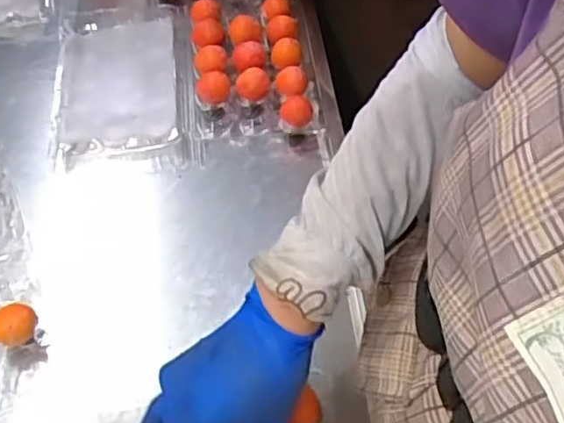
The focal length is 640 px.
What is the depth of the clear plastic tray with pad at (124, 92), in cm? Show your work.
Endpoints: (117, 23), (116, 155)
Physical size ≈ 15.8 cm
Apparent size = √((117 − 116)² + (155 − 23)²) = 132 px
Distance from the camera = focal length × physical size ÷ apparent size = 640 × 15.8 ÷ 132 = 76.6 cm
